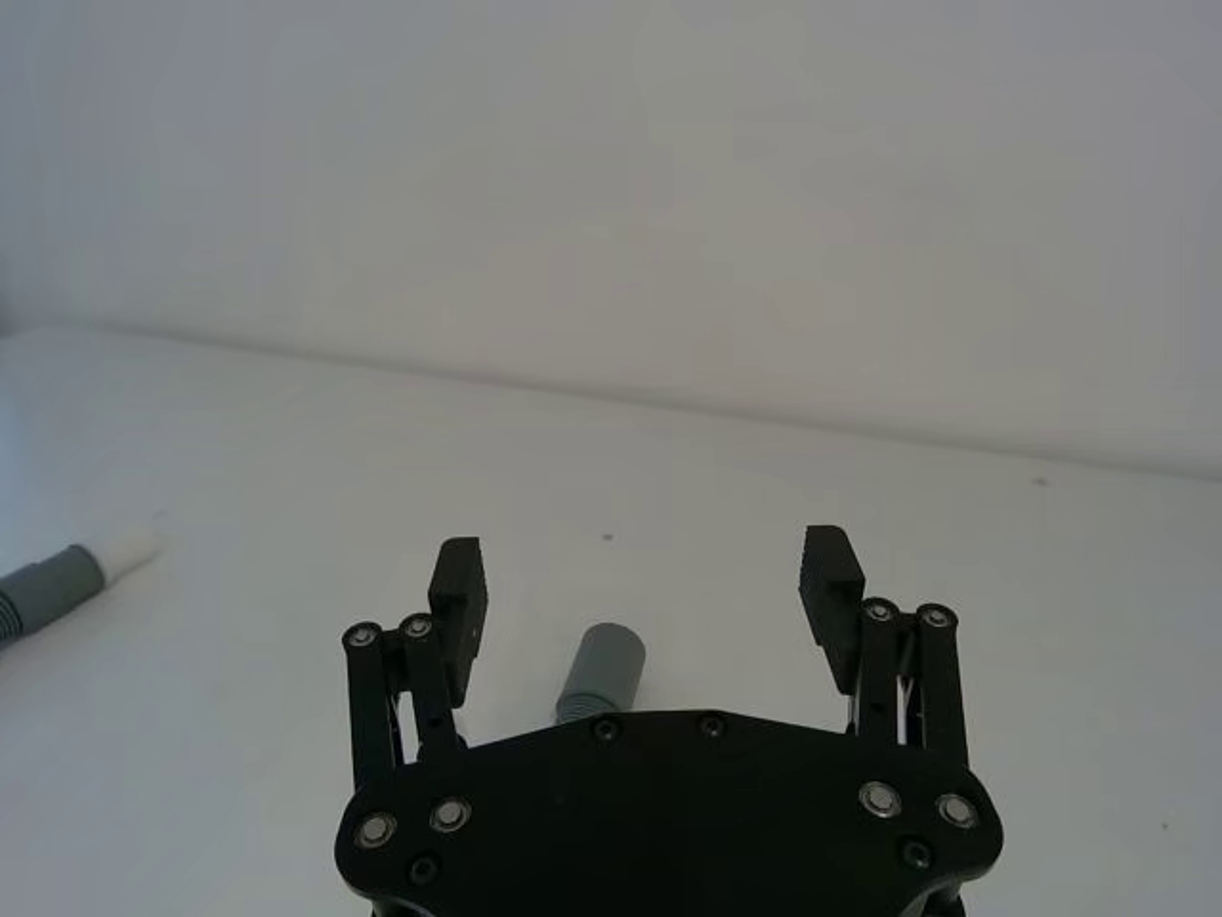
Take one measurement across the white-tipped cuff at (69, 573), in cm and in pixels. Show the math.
Physical size ≈ 2.5 cm
Edge pixels: (59, 552), (83, 600)
Apparent size = √((83 − 59)² + (600 − 552)²) = 54 px
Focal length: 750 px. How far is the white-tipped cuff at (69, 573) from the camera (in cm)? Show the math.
Depth = focal length × physical size / apparent size = 750 × 2.5 / 54 = 34.7 cm
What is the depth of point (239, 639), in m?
0.32
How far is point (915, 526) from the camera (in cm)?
38.2
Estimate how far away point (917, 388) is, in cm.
44.6
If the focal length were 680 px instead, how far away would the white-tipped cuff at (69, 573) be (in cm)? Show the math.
Depth = focal length × physical size / apparent size = 680 × 2.5 / 54 = 31.5 cm
